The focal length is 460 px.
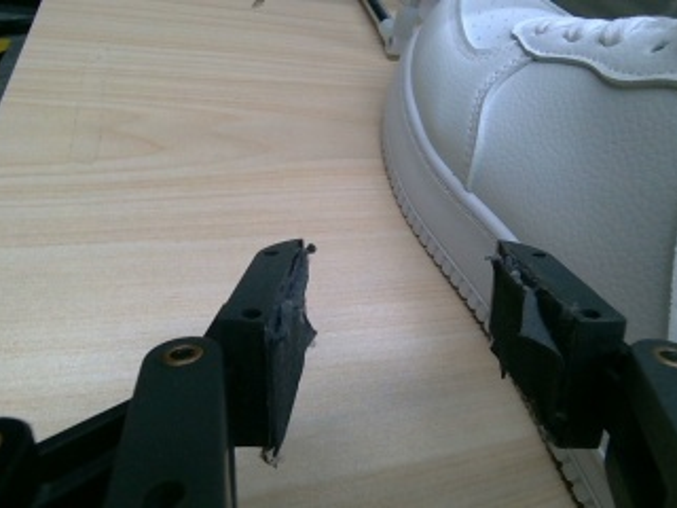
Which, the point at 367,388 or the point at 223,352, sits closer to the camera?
the point at 223,352

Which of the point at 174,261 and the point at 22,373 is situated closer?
the point at 22,373

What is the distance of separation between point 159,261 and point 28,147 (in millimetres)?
73

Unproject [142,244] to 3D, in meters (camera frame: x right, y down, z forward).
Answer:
(-0.062, -0.003, 0.149)

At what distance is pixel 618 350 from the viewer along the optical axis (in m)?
0.070

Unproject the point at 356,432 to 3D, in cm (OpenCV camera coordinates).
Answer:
(0.5, 4.7, 12.0)

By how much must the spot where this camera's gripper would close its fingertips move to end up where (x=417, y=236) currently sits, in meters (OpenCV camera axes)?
(0.014, -0.013, 0.059)

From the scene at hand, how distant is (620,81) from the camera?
109 mm

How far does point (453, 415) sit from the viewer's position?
0.419ft

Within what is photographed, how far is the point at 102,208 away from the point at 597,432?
153 mm

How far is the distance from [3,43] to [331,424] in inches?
56.94

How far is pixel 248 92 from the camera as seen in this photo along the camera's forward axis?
0.217m

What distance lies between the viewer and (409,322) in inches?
5.75

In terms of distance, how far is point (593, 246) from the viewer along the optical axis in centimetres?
10.8

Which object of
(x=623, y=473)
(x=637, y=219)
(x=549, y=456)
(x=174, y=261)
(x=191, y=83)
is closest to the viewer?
(x=623, y=473)

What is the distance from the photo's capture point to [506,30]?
159mm

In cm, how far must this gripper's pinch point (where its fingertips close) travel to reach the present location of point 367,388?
3.7

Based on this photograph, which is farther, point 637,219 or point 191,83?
point 191,83

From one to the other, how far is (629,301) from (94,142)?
7.18 inches

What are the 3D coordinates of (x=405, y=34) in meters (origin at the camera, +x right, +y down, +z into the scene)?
(0.037, -0.122, 0.252)

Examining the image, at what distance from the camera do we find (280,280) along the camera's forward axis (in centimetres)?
8.4

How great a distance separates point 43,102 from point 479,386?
0.638ft

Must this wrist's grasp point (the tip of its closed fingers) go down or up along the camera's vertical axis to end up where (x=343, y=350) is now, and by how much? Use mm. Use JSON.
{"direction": "down", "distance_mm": 22}

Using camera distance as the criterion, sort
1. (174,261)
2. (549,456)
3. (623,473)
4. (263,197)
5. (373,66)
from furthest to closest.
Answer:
1. (373,66)
2. (263,197)
3. (174,261)
4. (549,456)
5. (623,473)

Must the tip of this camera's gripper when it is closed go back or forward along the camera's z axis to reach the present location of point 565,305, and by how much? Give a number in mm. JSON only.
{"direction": "back", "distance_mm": 38}

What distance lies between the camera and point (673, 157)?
0.091m

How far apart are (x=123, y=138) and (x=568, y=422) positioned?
0.580 feet
